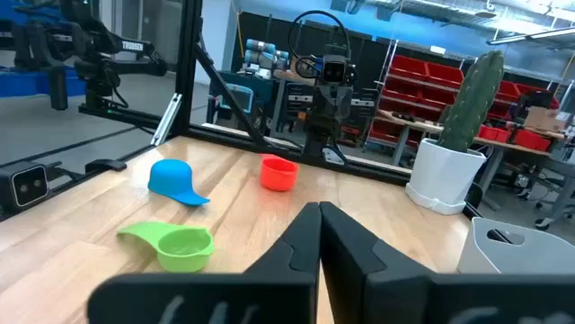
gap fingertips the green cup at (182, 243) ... 279 mm
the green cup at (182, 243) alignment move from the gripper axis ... 136 mm left, 152 mm down
